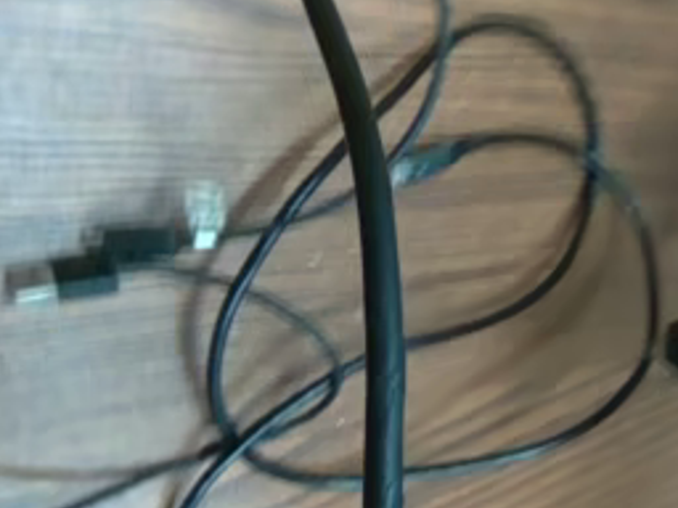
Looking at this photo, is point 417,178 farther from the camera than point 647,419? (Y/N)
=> N
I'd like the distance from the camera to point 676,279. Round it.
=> Close to 42 cm.
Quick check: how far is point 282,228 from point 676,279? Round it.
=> Approximately 22 cm.
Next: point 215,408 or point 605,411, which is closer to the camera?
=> Point 215,408 is closest.
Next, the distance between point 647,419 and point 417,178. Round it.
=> It's about 19 cm.
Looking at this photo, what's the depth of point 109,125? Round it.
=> It's roughly 28 cm from the lens.
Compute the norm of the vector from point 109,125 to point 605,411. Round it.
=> That's roughly 26 cm.
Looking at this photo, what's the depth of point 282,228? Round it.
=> It's about 31 cm away.
